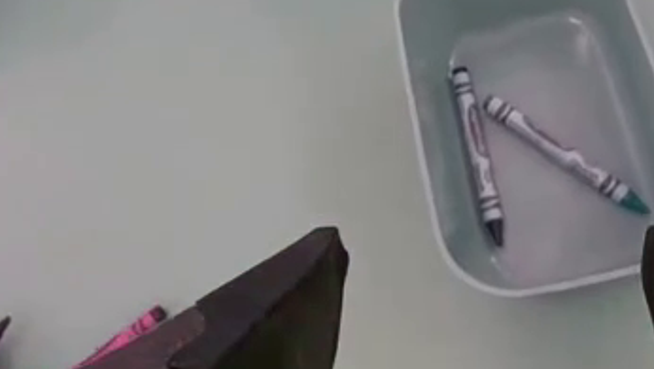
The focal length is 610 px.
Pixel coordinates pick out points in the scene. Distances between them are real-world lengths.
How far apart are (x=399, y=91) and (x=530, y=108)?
0.07m

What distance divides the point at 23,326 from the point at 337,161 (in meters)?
0.19

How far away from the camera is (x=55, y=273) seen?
14.19 inches

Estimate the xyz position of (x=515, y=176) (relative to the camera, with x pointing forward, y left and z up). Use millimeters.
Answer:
(280, -89, 3)

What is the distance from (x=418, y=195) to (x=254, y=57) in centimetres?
13.2

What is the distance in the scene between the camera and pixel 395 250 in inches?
11.57

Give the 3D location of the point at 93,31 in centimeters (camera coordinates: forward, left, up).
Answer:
(41.4, 14.5, 9.8)

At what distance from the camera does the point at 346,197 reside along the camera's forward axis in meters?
0.31

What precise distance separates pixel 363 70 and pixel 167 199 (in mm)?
127

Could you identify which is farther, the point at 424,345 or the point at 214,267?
the point at 214,267

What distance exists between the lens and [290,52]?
1.161ft

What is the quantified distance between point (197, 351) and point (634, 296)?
23.2cm

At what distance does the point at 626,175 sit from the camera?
0.26m

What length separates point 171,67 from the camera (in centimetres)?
38.2

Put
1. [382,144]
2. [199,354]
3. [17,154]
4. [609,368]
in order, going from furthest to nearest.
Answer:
[17,154]
[382,144]
[609,368]
[199,354]

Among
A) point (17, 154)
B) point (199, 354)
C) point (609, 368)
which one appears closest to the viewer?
point (199, 354)

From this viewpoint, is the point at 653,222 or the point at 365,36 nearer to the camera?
the point at 653,222

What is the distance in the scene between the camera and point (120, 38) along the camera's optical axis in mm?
404

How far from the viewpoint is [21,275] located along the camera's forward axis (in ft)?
1.21

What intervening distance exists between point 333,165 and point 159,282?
4.21 inches

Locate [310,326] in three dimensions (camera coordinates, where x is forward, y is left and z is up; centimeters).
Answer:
(8.9, 0.2, -2.0)

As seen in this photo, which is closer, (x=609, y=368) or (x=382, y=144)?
(x=609, y=368)

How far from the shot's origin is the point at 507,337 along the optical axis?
0.26 metres
